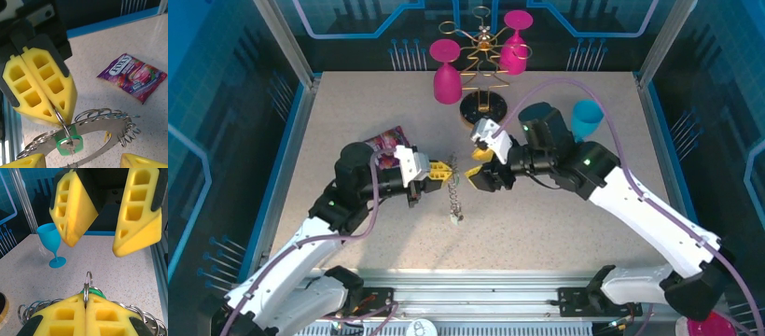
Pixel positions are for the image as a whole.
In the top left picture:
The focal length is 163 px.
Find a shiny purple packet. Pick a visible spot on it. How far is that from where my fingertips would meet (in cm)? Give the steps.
Where the fingertips would meet: pixel (82, 161), depth ≈ 9.3 cm
Shiny purple packet: pixel (131, 77), depth ≈ 47.4 cm
Ahead = object depth − fingertip depth = 47.4 − 9.3 = 38.1 cm
Right of the fingertips ≈ 14.9 cm
Down from the fingertips ≈ -10.6 cm
Distance = √(ahead² + right² + down²) = √(38.1² + 14.9² + (-10.6)²) = 42.3 cm
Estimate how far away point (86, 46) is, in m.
0.611
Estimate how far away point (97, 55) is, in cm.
57.6
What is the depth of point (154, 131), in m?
0.409
